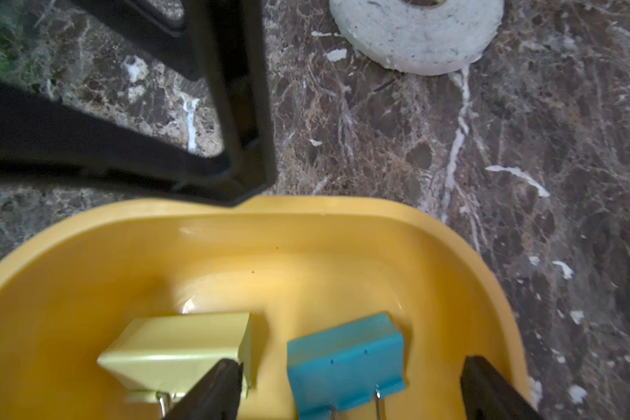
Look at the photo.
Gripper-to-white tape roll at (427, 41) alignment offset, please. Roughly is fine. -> right by 5 centimetres, then up by 9 centimetres
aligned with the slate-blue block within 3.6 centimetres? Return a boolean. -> true
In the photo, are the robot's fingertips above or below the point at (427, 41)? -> below
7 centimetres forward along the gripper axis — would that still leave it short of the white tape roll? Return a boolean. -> true
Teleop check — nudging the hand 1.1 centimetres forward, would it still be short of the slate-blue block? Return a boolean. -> true
